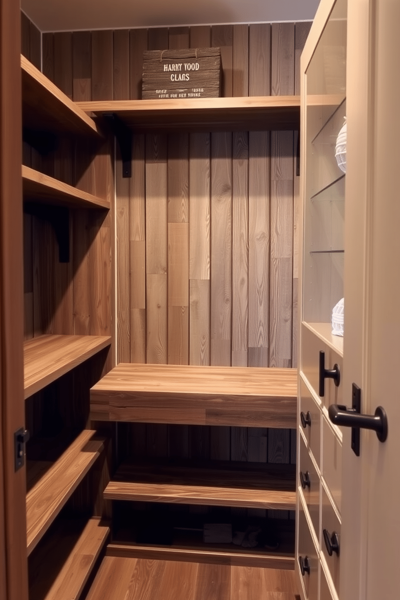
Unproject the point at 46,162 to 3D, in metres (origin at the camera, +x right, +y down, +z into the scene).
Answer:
(-0.76, -0.69, 2.25)

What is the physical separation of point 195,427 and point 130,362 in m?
0.47

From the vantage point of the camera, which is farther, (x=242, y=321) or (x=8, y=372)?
(x=242, y=321)

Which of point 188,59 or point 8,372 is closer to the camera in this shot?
point 8,372

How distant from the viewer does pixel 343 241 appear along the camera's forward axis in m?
1.16

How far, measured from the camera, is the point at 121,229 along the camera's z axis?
2321mm

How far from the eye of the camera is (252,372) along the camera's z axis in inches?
86.1

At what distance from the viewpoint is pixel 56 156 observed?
2.25 metres

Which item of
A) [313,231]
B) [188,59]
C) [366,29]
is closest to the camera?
[366,29]

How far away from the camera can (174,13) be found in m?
2.11

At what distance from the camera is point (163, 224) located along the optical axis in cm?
229

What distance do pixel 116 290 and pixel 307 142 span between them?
47.3 inches

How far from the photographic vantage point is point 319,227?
59.9 inches

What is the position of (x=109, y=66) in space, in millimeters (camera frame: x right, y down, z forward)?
(-453, -1165, 2252)

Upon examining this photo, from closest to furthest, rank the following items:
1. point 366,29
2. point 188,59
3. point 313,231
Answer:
point 366,29 → point 313,231 → point 188,59

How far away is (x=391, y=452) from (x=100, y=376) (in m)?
1.78

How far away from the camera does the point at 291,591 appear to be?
1.92 metres

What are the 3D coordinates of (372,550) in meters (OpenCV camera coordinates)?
(0.30, 0.43, 0.78)

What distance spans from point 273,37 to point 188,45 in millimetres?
411

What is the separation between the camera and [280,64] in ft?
7.11

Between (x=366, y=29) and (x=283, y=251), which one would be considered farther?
(x=283, y=251)

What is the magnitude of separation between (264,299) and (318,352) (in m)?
0.92

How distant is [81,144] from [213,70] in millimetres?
730
